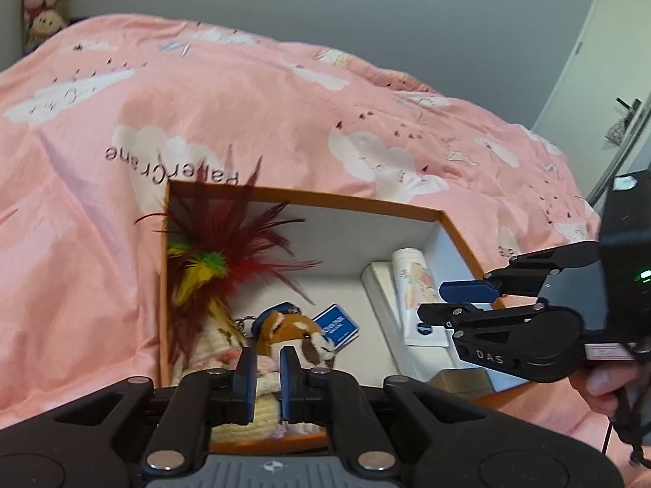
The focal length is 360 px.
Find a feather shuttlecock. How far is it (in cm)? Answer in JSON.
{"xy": [223, 257], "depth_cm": 26.0}
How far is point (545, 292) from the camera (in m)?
0.18
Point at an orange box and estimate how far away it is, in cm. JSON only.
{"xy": [458, 242], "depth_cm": 31.9}
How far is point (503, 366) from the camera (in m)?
0.18
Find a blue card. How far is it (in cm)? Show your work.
Position in the image: (336, 327)
Edges: (326, 309), (349, 343)
Span in pixels = √((349 - 326)² + (343 - 309)²) = 41 px
True span ≈ 4.0 cm
Distance = focal length × true span / span in pixels = 360 × 4.0 / 41 = 35.1 cm
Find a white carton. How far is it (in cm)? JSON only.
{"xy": [381, 295], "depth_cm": 35.9}
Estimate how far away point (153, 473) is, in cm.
5.5
